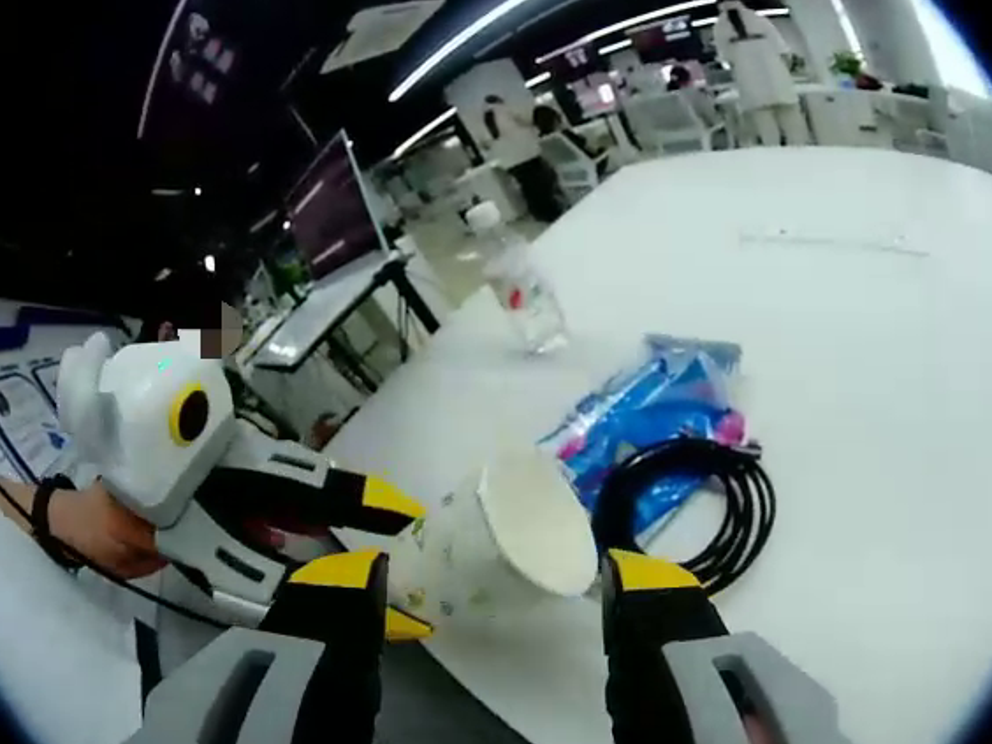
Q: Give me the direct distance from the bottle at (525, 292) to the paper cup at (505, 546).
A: roughly 30.8 cm
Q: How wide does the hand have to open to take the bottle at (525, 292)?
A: roughly 4.8 cm
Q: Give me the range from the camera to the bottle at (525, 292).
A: roughly 38.0 cm
